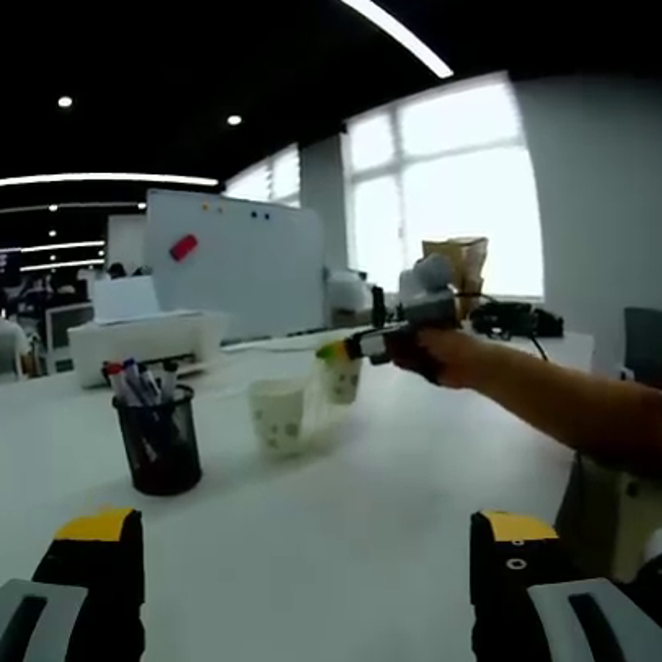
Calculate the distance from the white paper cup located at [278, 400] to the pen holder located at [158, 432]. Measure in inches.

Estimated: 5.3in.

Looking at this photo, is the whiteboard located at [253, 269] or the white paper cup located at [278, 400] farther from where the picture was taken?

It would be the whiteboard.

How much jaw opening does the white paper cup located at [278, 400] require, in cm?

5.8cm or so.

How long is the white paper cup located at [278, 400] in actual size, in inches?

Maybe 3.7in.

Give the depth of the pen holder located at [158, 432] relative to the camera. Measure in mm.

Somewhere near 305mm.

